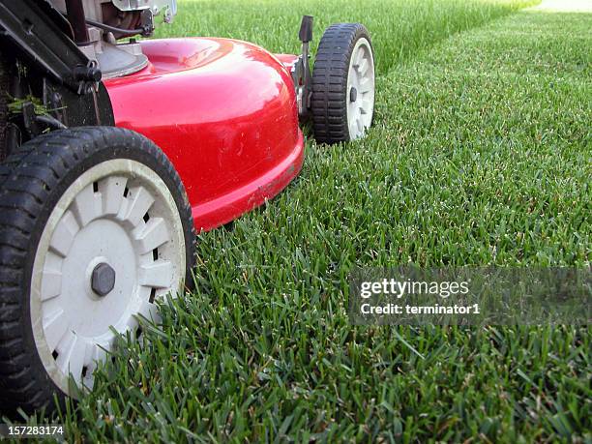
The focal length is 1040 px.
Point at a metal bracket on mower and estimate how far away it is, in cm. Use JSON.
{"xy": [304, 68], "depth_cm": 171.1}
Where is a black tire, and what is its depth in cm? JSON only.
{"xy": [334, 81], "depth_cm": 168.4}
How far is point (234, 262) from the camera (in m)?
1.251
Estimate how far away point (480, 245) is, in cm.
126.2
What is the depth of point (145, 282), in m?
1.106
